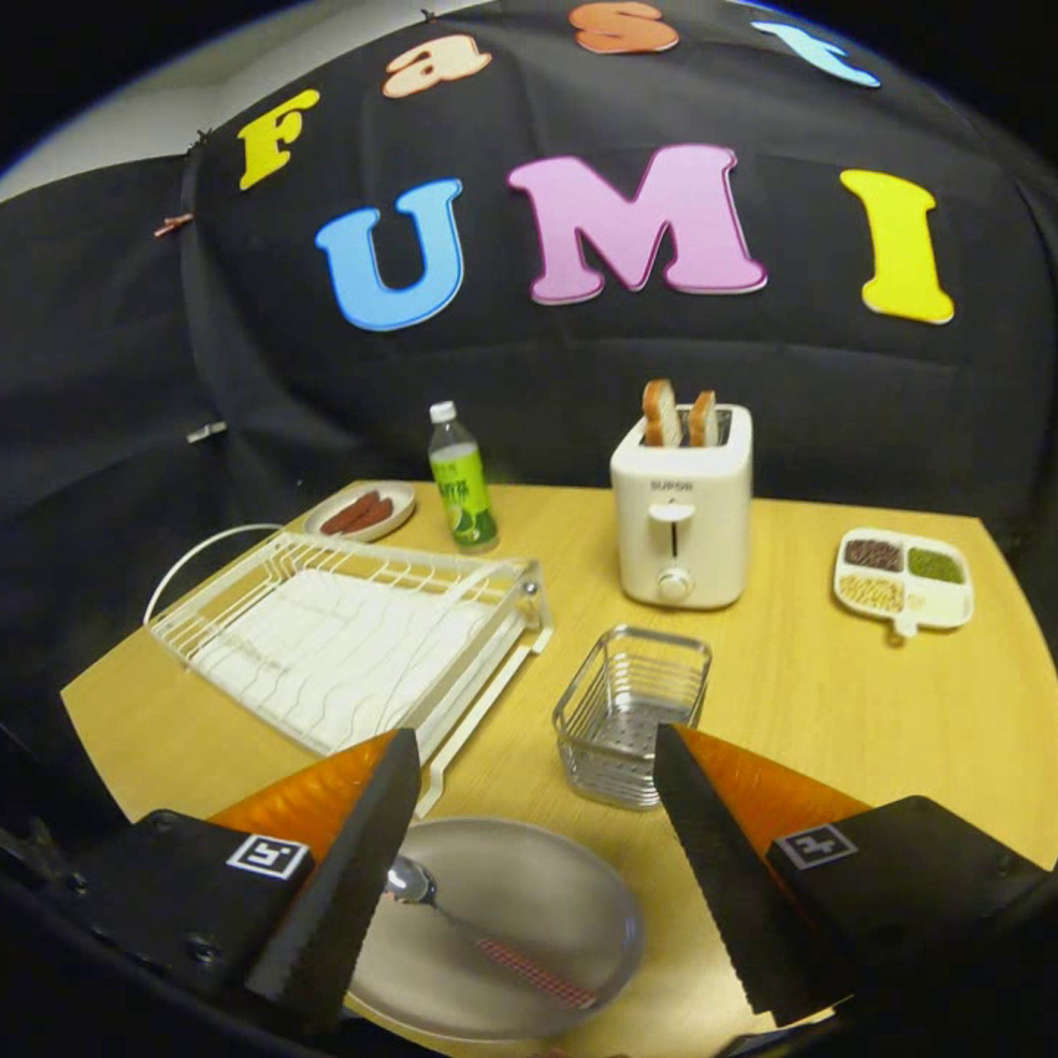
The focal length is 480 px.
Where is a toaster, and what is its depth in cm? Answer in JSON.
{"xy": [679, 487], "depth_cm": 37.8}
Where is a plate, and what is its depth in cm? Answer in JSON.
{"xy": [529, 886], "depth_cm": 22.5}
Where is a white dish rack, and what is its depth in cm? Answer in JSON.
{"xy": [359, 637], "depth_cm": 48.7}
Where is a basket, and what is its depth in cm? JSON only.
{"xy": [639, 681], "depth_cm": 33.9}
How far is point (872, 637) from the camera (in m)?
0.356
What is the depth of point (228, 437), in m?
1.002
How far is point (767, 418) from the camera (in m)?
0.631
